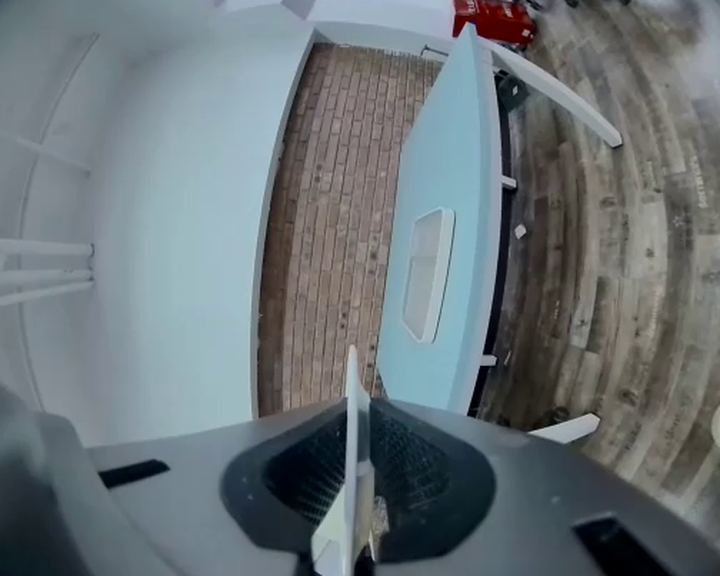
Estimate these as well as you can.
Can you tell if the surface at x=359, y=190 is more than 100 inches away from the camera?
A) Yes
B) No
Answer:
B
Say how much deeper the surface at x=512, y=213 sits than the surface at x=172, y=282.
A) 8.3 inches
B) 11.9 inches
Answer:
A
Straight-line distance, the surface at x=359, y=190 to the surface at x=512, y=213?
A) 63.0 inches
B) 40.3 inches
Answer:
B
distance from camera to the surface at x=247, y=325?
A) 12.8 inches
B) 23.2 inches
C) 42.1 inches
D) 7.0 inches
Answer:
C
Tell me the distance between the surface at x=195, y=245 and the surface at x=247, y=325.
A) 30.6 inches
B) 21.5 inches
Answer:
B
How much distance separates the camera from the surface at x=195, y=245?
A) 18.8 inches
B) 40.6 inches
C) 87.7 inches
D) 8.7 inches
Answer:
B
